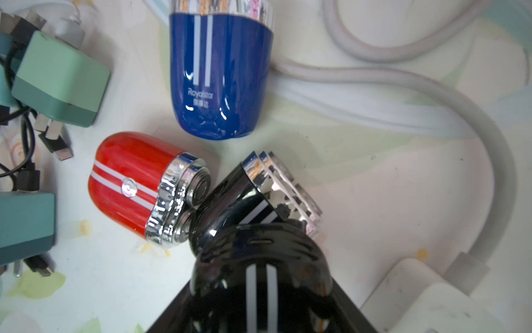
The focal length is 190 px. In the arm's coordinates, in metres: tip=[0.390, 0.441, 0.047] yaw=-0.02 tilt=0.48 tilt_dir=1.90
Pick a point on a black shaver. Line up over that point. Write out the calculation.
Black shaver: at (239, 201)
Spot straight below the gripper: (270, 252)
Offset right in the image ≈ -0.012 m
Offset up in the image ≈ 0.037 m
Image right, in the arm's axes = (cos(yaw), sin(yaw)) = (cos(-0.02), sin(-0.02)) = (1.000, -0.020)
Image up, in the arm's axes = (-sin(yaw), cos(yaw)) = (0.020, 1.000)
Move = offset right · image right + offset up · image up = -0.012 · (1.000, -0.020) + 0.037 · (0.020, 1.000) = (-0.011, 0.037) m
New position = tip + move = (0.390, 0.441) + (-0.011, 0.037) = (0.379, 0.478) m
Length of the move = √((-0.011)² + 0.037²) = 0.039 m
Lined up already (within 0.02 m)? 0.039 ≥ 0.02, so no
